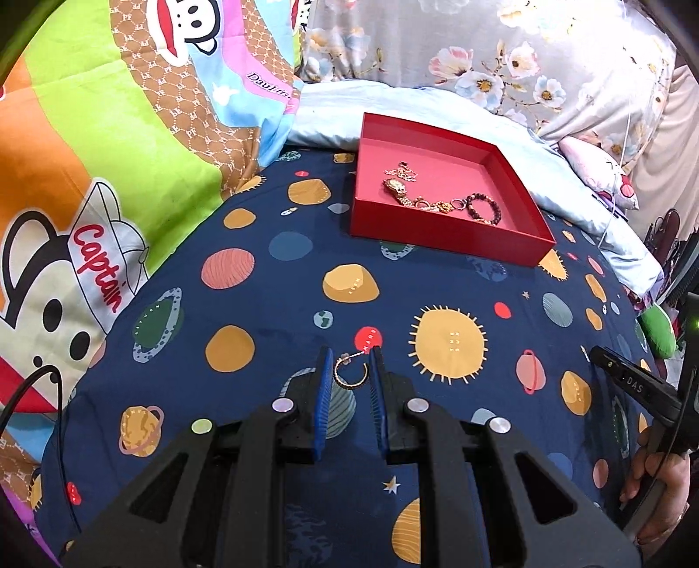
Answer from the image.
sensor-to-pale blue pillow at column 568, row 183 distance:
58.0 cm
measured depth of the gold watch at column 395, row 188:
30.7 cm
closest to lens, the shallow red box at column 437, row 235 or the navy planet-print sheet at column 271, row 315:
the navy planet-print sheet
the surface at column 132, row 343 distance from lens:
15.1 cm
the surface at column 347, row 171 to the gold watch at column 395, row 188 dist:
10.4 cm
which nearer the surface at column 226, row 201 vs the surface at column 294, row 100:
the surface at column 226, row 201
